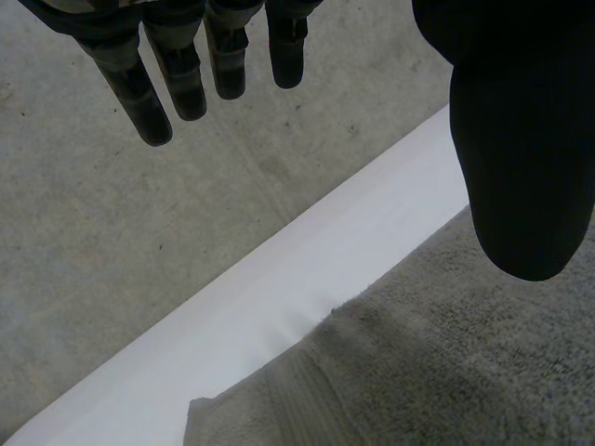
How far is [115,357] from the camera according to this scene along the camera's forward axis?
576mm

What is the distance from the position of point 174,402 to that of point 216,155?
417 mm

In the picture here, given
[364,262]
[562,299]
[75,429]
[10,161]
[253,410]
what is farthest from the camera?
[10,161]

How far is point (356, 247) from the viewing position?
0.389 metres

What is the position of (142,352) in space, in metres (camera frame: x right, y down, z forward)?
(-0.220, 0.179, 0.512)

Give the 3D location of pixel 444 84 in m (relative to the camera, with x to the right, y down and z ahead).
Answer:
(0.320, -0.311, 0.793)

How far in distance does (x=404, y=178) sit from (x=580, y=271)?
311 mm

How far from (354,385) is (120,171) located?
1.691 ft

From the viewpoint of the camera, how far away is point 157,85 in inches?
23.19

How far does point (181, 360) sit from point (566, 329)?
356 mm

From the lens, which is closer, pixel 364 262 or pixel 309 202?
pixel 364 262

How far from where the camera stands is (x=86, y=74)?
0.556 meters

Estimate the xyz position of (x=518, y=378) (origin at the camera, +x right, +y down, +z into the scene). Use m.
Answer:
(0.102, 0.071, 0.167)

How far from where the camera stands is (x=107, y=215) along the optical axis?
1.897 ft

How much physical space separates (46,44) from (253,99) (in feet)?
1.042

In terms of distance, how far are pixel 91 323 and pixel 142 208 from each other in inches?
7.90

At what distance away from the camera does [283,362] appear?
282 millimetres

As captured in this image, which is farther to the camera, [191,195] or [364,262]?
[191,195]

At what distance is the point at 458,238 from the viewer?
11.52 inches

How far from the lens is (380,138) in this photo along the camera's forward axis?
2.438 ft

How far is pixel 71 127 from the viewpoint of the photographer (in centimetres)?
55.3

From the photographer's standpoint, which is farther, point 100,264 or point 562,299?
point 100,264

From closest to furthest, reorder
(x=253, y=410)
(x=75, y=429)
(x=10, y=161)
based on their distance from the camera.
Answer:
(x=253, y=410)
(x=75, y=429)
(x=10, y=161)
